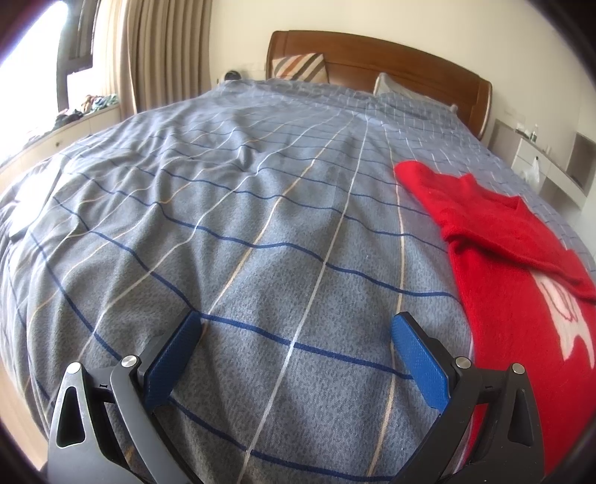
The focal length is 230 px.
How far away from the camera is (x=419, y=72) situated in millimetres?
1121

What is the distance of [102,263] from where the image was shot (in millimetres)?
104

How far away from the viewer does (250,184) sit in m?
0.194

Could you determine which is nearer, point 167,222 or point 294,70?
point 167,222

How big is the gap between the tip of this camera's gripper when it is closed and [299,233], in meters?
0.044

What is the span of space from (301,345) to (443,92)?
1918 mm

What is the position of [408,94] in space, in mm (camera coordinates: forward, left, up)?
(1163, -772, 1035)

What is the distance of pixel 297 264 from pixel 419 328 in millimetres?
70

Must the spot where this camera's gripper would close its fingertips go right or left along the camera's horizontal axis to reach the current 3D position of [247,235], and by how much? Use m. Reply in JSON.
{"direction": "left", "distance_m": 0.030}

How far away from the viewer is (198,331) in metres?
0.093

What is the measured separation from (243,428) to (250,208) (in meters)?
0.140

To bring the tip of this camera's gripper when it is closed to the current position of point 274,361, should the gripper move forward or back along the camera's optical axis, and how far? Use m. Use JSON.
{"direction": "back", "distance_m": 0.044}

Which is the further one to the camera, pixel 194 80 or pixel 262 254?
pixel 194 80

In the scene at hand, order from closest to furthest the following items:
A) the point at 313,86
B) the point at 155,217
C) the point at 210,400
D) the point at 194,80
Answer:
the point at 210,400
the point at 155,217
the point at 313,86
the point at 194,80

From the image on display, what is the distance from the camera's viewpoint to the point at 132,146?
0.918ft

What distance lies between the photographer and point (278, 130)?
1.123 feet

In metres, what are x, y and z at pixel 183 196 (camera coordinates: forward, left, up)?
(0.176, 0.094, 0.043)

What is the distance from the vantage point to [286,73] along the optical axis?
1.321 m

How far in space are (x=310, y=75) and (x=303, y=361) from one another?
1.788 metres

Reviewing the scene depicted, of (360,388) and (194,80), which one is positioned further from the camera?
(194,80)

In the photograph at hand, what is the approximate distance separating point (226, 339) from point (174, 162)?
209 millimetres

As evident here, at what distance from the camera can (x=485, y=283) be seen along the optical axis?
4.54 inches

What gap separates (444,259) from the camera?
13.9cm

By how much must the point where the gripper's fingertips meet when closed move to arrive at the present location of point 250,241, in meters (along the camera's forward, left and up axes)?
(0.009, 0.027, 0.038)

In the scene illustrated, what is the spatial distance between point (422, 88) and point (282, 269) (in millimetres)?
1825

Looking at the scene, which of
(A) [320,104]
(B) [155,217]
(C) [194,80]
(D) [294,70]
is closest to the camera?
(B) [155,217]

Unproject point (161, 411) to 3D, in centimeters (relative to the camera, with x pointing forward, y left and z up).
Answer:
(6.3, 5.3, -6.6)
